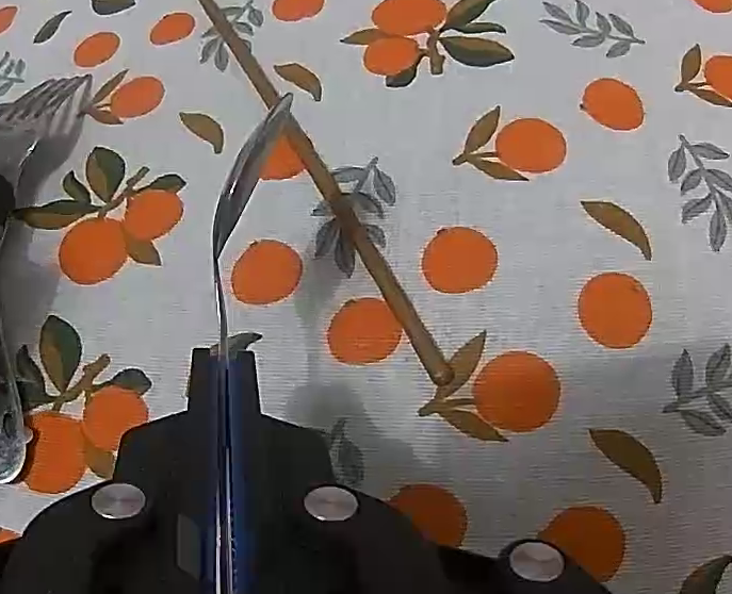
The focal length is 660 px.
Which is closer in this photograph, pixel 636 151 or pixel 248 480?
pixel 248 480

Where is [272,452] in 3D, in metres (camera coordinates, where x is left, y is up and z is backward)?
(0.013, -0.023, -0.095)

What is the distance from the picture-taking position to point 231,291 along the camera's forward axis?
186 mm

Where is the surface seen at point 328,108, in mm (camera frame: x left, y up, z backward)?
(11, 62, -211)

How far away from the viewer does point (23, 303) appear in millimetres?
193

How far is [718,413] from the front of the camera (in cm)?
15.2

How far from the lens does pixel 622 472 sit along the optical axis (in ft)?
0.493

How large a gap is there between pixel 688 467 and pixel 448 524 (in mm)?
62

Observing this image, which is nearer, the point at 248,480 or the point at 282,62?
the point at 248,480

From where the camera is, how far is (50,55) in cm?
24.7

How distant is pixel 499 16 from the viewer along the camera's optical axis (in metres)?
0.219

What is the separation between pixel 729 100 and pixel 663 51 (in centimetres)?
3.0

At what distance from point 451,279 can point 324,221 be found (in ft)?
0.137

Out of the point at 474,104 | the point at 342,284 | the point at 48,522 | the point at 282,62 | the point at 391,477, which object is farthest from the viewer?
the point at 282,62

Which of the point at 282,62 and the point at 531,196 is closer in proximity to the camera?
the point at 531,196

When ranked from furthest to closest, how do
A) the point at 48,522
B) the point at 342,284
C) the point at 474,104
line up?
the point at 474,104
the point at 342,284
the point at 48,522

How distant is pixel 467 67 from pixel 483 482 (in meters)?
0.133

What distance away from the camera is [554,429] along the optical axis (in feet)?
0.517

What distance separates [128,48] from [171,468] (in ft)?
0.685

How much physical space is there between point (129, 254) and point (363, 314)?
77mm

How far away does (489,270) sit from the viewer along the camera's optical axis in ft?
0.585

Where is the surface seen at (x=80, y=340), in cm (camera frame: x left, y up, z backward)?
(8.5, -1.5, -18.5)

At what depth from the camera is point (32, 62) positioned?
0.247 meters
